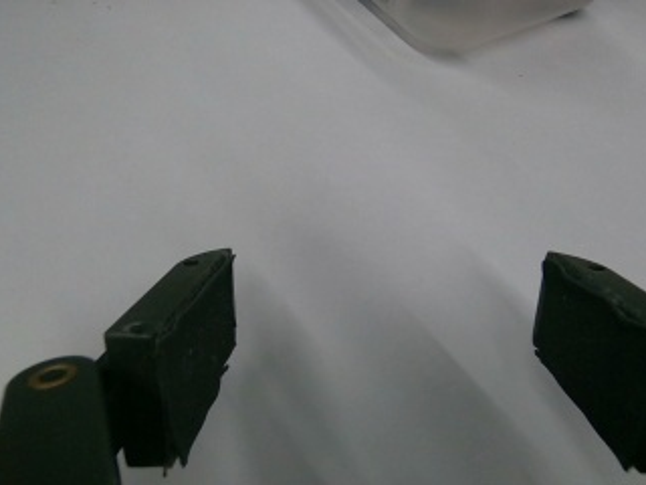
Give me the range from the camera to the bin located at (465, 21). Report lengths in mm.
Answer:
Approx. 187 mm.
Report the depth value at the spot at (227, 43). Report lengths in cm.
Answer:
Approx. 18.3 cm.
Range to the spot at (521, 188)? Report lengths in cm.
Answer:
Approx. 15.9 cm.
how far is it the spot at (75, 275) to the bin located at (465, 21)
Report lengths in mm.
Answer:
Approx. 179 mm.
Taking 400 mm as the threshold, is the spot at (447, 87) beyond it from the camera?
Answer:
No.
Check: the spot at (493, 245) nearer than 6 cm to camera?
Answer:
No.
